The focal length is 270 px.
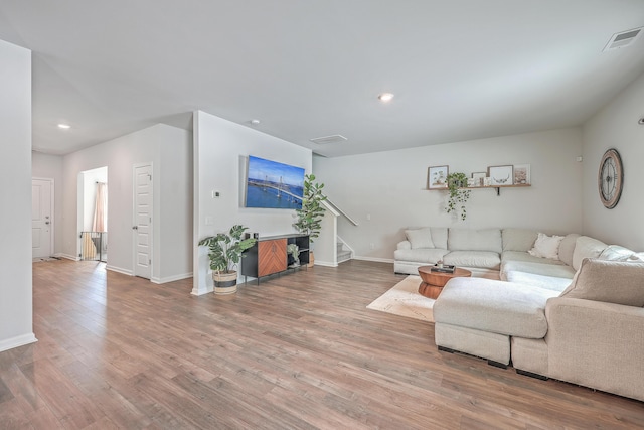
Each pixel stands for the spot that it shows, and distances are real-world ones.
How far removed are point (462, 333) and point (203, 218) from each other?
3.59 meters

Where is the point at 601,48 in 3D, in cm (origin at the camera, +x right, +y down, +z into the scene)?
(245, -146, 239)

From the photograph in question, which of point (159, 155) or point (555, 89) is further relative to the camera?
point (159, 155)

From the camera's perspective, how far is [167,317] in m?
3.09

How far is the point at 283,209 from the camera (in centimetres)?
568

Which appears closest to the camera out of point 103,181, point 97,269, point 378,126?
point 378,126

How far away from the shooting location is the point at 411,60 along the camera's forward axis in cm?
261

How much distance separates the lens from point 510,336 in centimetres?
213

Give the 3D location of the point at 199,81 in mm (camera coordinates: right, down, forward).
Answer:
(-1359, -1487, 3031)

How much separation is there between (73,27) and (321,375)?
3.32 meters

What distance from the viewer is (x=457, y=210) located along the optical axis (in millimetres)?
5805

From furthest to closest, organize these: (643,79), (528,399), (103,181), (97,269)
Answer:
(103,181), (97,269), (643,79), (528,399)

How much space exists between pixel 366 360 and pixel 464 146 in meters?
5.04

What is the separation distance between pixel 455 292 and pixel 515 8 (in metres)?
2.21

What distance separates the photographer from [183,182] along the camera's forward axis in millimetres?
4961

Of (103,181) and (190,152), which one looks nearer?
(190,152)

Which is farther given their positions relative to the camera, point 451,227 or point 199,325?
point 451,227

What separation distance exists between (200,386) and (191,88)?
3.06m

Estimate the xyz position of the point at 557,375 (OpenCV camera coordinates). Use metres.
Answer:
(1.66, 1.12, 1.91)

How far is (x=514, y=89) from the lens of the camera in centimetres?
320

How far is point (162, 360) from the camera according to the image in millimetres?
2217

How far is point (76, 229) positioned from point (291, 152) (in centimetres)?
569

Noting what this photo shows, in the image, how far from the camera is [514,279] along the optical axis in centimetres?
325
